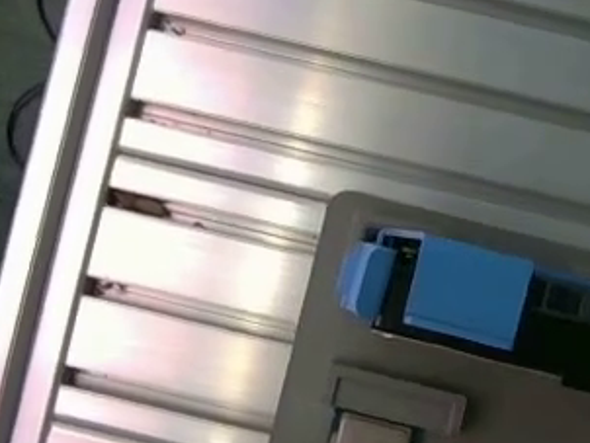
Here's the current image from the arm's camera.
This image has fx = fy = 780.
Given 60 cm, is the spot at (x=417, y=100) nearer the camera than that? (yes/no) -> yes
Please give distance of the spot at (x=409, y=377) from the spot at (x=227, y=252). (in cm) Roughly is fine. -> It's about 10 cm.
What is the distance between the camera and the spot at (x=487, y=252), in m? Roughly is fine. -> The camera is 0.18 m from the spot at (x=487, y=252).
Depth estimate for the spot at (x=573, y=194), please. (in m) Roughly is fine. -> 0.33 m, roughly.
